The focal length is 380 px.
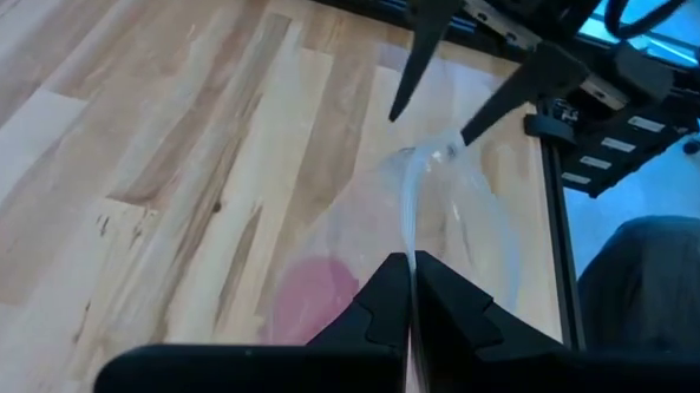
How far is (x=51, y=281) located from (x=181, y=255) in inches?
3.01

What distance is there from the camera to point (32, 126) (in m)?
0.30

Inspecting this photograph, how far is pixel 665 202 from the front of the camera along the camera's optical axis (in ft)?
4.58

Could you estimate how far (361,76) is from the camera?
0.40 metres

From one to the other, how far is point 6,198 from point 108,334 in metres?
0.12

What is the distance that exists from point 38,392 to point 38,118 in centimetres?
20.4

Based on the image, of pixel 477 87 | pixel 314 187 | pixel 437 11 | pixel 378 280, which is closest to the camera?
pixel 378 280

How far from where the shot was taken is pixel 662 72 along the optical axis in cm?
19.4

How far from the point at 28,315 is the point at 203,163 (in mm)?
146

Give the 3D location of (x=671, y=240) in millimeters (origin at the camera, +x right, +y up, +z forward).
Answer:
(430, -58, 491)

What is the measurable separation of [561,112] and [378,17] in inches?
10.42

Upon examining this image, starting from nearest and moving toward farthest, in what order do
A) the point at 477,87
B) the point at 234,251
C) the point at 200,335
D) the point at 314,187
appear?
the point at 200,335
the point at 234,251
the point at 314,187
the point at 477,87

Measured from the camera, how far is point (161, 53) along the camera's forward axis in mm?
362

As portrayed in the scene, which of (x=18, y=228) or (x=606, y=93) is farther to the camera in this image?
(x=18, y=228)

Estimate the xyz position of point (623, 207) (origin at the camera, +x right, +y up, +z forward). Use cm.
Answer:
(99.5, -3.9, 134.3)

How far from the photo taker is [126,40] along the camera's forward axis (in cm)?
36.3

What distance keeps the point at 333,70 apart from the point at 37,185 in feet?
0.87

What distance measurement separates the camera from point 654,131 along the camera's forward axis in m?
0.48

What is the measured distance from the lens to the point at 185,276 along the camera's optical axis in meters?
0.26

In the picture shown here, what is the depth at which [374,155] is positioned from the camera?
1.137 ft

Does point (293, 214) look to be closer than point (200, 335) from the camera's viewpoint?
No

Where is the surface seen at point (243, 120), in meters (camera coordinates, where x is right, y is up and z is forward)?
(-0.093, 0.066, 0.339)
